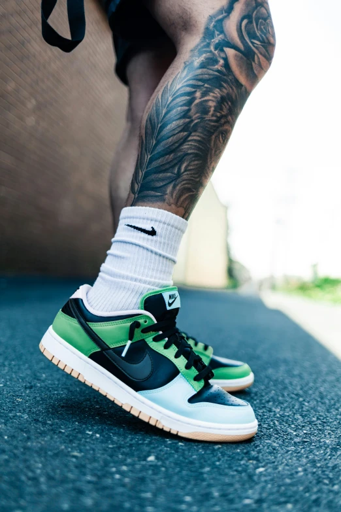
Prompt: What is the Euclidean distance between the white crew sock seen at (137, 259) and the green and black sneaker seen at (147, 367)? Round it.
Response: Around 13 cm, point to point.

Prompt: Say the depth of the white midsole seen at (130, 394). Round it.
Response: 75 cm, roughly.

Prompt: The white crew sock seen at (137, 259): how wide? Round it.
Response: Probably around 9 cm.

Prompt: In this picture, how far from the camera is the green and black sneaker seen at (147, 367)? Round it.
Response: Roughly 76 cm from the viewpoint.

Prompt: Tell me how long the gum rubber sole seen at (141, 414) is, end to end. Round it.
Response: Estimated 26 cm.

